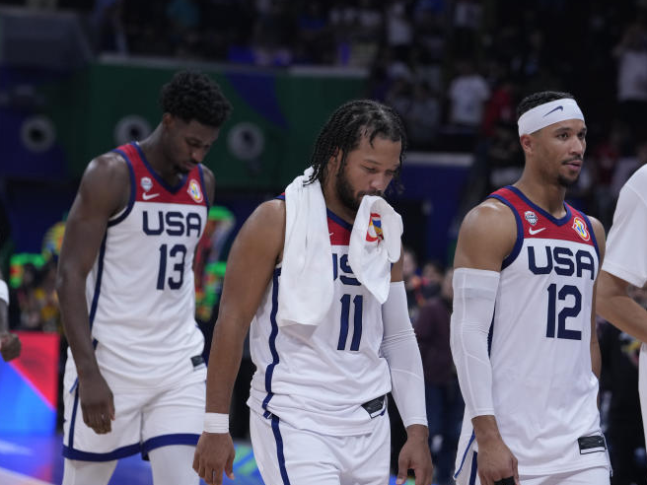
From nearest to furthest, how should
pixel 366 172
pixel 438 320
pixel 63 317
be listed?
pixel 366 172
pixel 63 317
pixel 438 320

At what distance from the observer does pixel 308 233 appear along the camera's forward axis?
8.96 metres

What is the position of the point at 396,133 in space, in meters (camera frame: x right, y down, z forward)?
(0.25, -0.37, 9.09)

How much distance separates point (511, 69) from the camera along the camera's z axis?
37.2 metres

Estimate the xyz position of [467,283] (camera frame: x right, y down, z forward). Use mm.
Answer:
(509, 144, 9527)

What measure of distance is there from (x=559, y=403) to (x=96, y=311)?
2.65 m

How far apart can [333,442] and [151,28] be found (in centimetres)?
3108

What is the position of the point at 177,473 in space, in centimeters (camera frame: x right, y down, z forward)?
(-60, 94, 1101)

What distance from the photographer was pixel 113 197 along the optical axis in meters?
11.4

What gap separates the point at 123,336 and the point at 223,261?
1010 inches

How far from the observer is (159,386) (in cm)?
1139

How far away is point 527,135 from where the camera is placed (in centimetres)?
1001

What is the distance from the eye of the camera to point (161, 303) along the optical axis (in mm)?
11622

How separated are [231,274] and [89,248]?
235 cm

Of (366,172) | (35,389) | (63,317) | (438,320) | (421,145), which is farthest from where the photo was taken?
(421,145)

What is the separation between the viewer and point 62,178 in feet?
135

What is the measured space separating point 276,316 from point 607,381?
11.0 m

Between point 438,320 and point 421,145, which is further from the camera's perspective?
point 421,145

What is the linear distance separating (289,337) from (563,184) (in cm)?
134

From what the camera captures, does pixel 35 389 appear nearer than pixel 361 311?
No

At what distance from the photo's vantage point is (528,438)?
9554 millimetres

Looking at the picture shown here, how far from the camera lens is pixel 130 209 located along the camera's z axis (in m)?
11.5

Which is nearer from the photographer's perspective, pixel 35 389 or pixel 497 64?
pixel 35 389
